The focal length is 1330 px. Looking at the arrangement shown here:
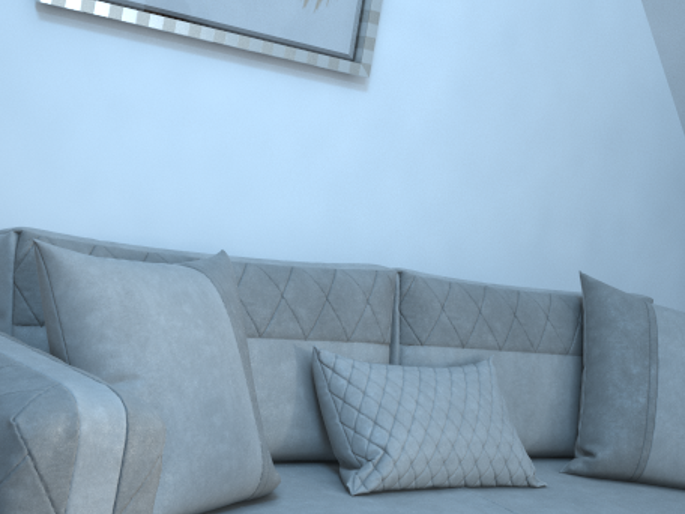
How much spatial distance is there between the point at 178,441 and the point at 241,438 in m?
0.16

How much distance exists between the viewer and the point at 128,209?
3285 millimetres

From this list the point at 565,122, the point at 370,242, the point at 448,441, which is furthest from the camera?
the point at 565,122

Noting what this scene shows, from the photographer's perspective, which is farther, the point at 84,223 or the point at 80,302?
the point at 84,223

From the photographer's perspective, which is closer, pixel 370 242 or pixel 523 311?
pixel 523 311

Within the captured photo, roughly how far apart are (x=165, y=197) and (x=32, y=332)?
3.01 feet

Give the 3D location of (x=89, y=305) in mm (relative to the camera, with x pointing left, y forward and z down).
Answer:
(415, 2233, 79)

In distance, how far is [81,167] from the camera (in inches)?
126

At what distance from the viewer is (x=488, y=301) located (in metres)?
3.21

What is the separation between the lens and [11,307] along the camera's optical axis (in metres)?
2.49

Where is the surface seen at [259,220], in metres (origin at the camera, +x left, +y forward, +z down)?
(0.22, 3.52, -0.10)

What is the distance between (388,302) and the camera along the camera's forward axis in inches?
119

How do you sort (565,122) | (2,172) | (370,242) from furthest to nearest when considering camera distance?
(565,122) > (370,242) > (2,172)

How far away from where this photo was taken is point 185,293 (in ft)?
7.85

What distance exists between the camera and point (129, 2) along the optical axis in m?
3.16

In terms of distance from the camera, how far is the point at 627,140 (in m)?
4.36

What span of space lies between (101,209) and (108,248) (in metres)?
0.66

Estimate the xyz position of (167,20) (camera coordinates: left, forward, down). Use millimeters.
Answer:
(422, 3224, -572)

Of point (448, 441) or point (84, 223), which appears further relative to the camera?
point (84, 223)

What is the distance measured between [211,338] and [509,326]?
1.06 meters

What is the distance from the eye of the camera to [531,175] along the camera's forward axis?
411 cm

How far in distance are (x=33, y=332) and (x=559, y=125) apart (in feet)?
7.09

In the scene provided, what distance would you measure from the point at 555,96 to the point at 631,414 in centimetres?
129
